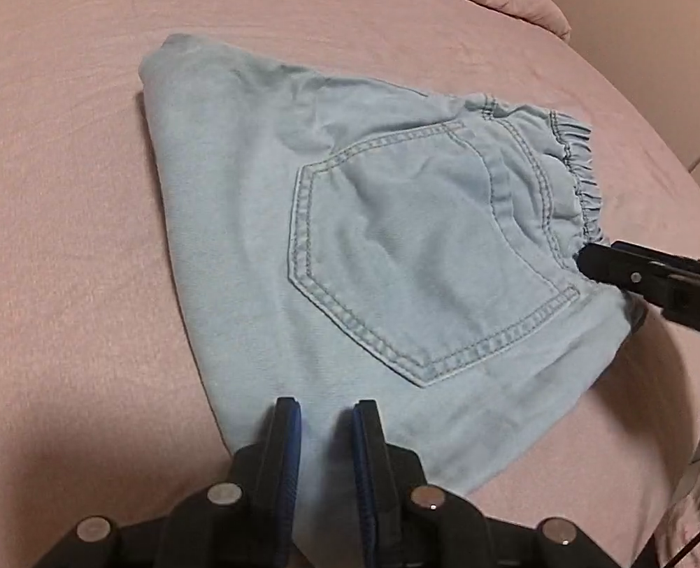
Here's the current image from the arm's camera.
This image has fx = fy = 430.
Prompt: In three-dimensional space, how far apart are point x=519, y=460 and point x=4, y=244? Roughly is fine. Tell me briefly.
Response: From point x=519, y=460 to point x=4, y=244 it is 21 cm.

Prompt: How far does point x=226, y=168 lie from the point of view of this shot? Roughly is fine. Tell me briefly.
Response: The camera is separated from point x=226, y=168 by 14 cm.

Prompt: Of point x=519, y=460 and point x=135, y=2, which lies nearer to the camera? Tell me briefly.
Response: Measured from the camera, the closer of point x=519, y=460 and point x=135, y=2 is point x=519, y=460.

